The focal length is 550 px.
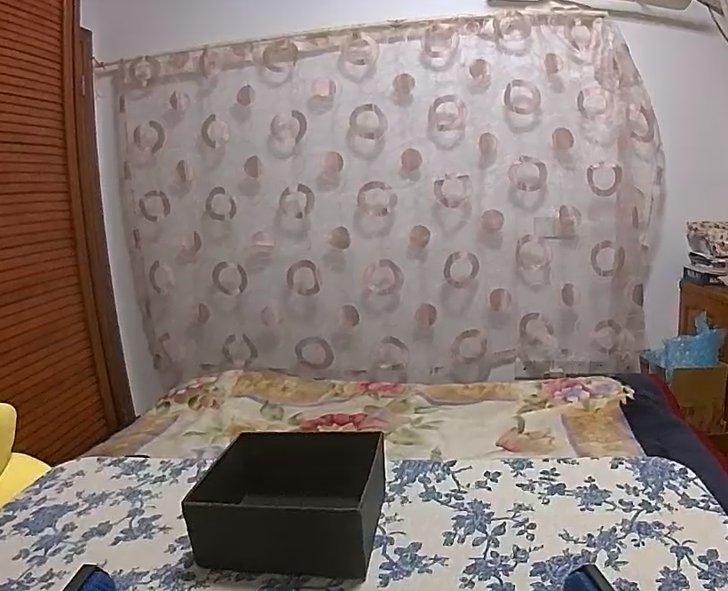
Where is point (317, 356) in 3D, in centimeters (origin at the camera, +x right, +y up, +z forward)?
(-20.1, -26.2, 235.4)

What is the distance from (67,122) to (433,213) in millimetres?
1427

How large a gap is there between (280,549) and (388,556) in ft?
0.26

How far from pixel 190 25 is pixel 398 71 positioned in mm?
980

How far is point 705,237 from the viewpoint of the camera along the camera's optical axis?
1985 mm

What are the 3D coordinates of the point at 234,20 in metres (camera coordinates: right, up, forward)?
(-0.550, 1.279, 2.221)

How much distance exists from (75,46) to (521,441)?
1.59 metres

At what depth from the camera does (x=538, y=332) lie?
2.23 m

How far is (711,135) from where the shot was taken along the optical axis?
2.01m

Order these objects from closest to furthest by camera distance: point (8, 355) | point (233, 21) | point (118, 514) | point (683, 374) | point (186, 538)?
1. point (186, 538)
2. point (118, 514)
3. point (8, 355)
4. point (683, 374)
5. point (233, 21)

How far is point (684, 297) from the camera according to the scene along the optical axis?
206.5cm

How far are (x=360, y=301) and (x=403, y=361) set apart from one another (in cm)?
31.4

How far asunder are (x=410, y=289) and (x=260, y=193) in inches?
29.44

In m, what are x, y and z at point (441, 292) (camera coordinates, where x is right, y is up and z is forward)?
(0.320, 0.018, 2.261)

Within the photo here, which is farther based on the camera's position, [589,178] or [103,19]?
[103,19]

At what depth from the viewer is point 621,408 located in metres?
1.30

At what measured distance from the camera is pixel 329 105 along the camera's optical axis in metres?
2.21

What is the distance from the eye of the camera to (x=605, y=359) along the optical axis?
2181mm

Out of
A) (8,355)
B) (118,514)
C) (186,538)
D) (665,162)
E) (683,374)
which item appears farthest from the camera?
(665,162)

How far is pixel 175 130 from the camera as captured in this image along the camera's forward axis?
227.7cm

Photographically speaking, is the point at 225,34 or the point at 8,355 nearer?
the point at 8,355

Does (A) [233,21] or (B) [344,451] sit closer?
(B) [344,451]

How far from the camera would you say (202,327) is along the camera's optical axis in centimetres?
239.2
